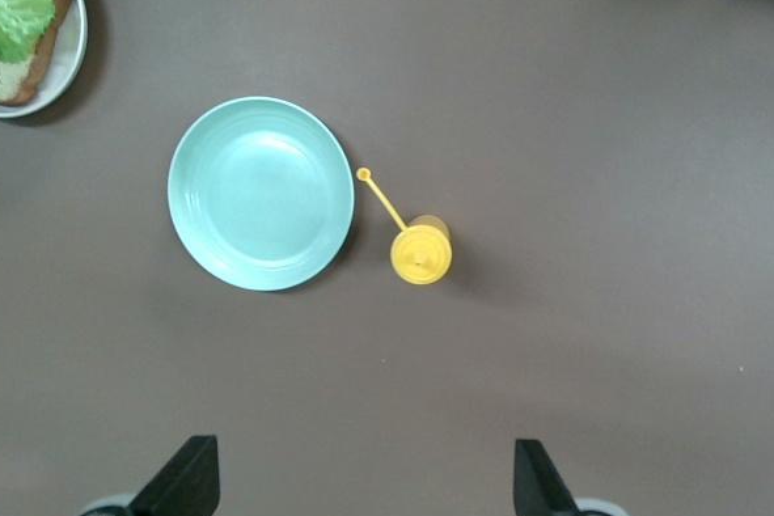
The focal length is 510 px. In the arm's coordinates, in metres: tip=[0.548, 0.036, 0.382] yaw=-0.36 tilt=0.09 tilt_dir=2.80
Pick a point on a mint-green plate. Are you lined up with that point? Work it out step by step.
Mint-green plate: pixel (259, 177)
Spot straight below the gripper: (424, 278)
Error right in the picture ≈ -0.173 m
Error up in the picture ≈ 0.111 m
Picture right, in the arm's axes = (cos(yaw), sin(yaw)) = (cos(-0.36), sin(-0.36)) = (0.936, -0.352)
Picture up, in the arm's axes = (-sin(yaw), cos(yaw)) = (0.352, 0.936)
Move = error right * picture right + error up * picture up = -0.173 * (0.936, -0.352) + 0.111 * (0.352, 0.936) = (-0.123, 0.165) m
Goal = tip + move = (0.548, 0.036) + (-0.123, 0.165) = (0.425, 0.201) m
Distance to move = sqrt((-0.123)^2 + 0.165^2) = 0.206 m
Lined up (within 0.02 m)? 0.206 >= 0.02, so no
